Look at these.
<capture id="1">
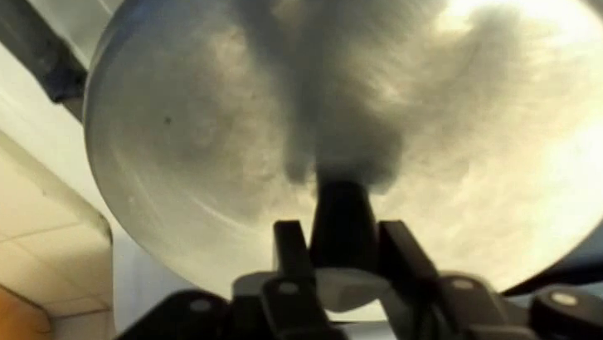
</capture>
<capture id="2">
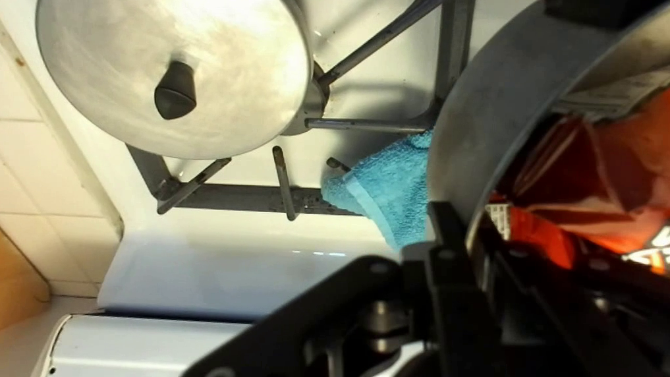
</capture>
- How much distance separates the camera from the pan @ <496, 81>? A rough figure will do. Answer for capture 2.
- 15 centimeters
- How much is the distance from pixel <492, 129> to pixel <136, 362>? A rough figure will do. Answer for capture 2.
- 33 centimeters
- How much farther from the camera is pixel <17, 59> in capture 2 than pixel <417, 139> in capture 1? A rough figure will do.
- 19 centimeters
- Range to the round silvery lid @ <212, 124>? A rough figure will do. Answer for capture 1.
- 16 centimeters
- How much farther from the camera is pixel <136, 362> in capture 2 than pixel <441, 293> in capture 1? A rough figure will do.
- 24 centimeters
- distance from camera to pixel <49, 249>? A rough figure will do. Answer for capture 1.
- 42 centimeters
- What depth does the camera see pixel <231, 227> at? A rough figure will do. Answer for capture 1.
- 19 centimeters
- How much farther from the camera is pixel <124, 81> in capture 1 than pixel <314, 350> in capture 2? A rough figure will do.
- 5 centimeters
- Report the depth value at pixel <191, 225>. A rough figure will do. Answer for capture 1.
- 19 centimeters
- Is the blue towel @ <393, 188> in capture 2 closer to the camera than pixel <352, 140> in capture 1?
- No
